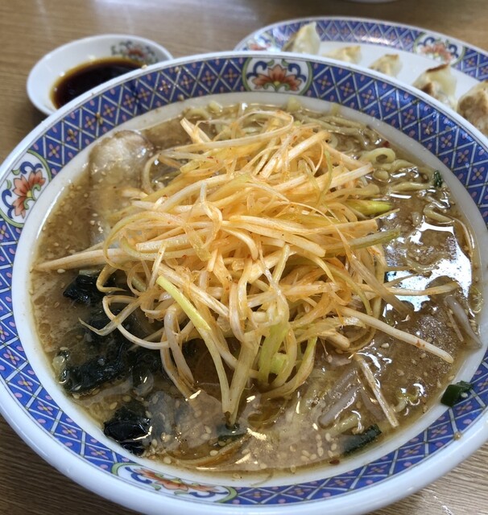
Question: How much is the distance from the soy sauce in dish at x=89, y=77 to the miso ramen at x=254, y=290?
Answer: 233 mm.

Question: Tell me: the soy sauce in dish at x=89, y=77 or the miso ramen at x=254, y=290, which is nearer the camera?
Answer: The miso ramen.

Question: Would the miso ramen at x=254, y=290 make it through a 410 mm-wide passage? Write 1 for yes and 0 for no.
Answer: 1

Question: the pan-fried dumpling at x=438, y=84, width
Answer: 25 mm.

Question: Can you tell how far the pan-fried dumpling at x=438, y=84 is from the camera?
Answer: 413 mm.

